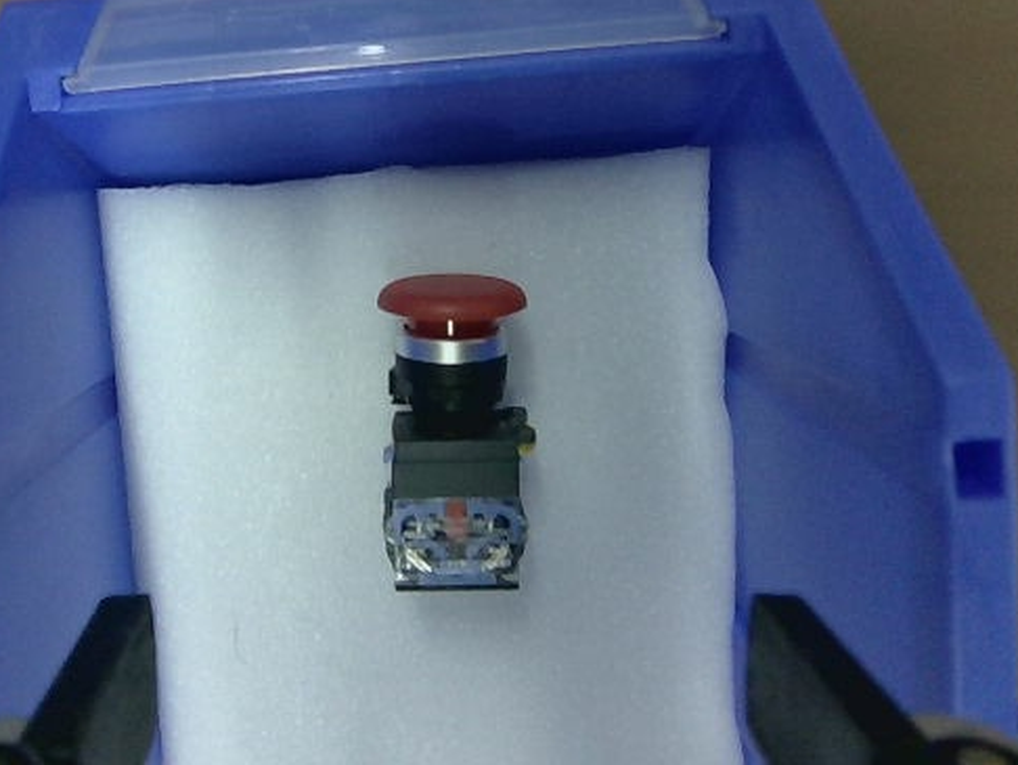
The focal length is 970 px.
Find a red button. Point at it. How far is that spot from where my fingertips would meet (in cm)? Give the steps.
Where the fingertips would meet: pixel (460, 614), depth ≈ 16.0 cm
Red button: pixel (443, 304), depth ≈ 23.8 cm
Forward = object depth - fingertip depth = 23.8 - 16.0 = 7.8 cm
Right of the fingertips ≈ 0.2 cm
Down from the fingertips ≈ -4.8 cm
Straight-line distance = √(forward² + right² + down²) = √(7.8² + 0.2² + (-4.8)²) = 9.2 cm
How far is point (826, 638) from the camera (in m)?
0.129
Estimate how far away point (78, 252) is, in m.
0.256
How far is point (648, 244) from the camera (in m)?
0.265
